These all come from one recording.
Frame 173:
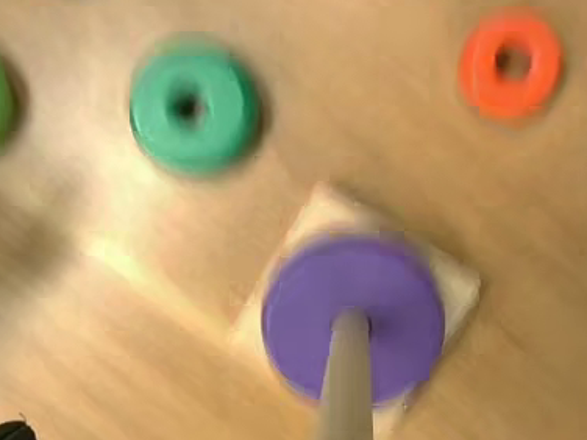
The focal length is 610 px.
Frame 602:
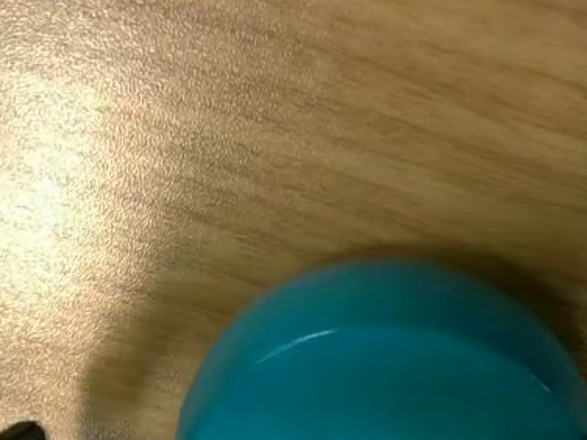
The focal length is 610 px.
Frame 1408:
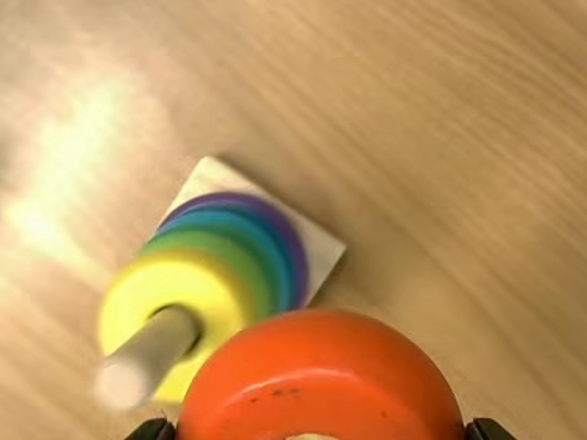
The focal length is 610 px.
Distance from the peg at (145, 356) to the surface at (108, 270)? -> 19.0 centimetres
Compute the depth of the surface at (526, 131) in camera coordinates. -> 31.2 centimetres
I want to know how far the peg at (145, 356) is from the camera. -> 14.6 centimetres
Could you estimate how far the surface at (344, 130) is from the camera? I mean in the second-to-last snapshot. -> 8.7 centimetres
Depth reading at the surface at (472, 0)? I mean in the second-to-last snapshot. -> 8.0 centimetres
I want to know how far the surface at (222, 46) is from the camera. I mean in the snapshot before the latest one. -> 8.5 centimetres
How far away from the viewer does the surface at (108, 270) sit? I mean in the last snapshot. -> 32.6 centimetres
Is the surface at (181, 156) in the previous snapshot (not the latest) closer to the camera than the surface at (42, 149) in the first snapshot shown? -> yep
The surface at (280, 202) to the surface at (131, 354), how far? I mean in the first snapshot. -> 10.5 centimetres
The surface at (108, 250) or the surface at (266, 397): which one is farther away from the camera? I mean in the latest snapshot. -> the surface at (108, 250)
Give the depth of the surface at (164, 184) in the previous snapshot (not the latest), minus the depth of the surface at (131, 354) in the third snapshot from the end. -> -20.8 centimetres
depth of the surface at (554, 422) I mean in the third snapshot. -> 32.6 centimetres
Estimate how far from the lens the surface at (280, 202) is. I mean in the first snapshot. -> 28.6 centimetres
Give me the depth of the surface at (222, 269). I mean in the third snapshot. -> 19.0 centimetres
